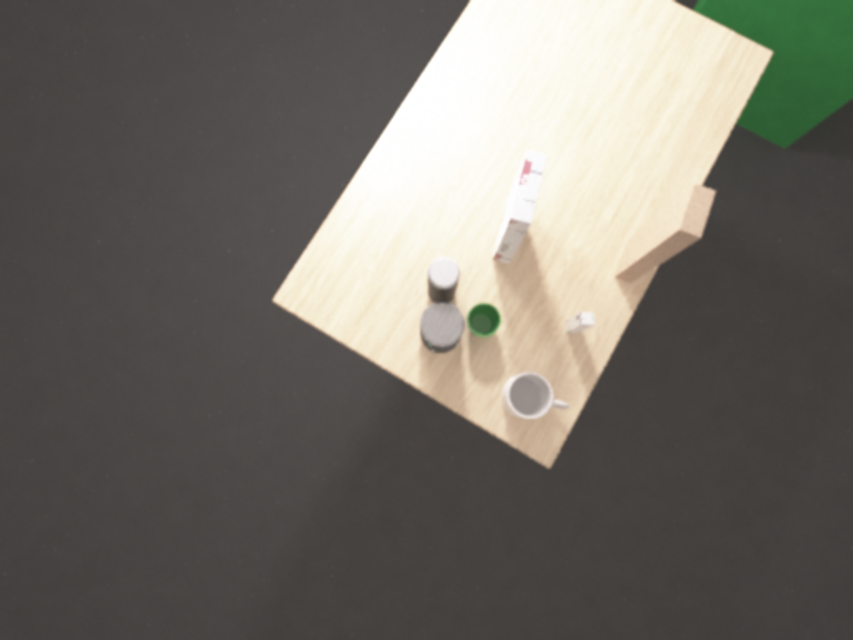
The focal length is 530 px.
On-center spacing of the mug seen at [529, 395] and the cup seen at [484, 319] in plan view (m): 0.149m
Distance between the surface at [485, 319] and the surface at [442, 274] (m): 0.162m
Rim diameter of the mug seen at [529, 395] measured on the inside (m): 0.069m
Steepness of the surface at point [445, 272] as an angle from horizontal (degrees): 0°
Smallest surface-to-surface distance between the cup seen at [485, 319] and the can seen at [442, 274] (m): 0.039m
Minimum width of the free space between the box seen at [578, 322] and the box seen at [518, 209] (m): 0.149m
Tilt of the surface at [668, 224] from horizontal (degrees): 90°
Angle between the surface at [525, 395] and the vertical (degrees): 90°
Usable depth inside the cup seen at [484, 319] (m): 0.049m
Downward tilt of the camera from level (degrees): 80°
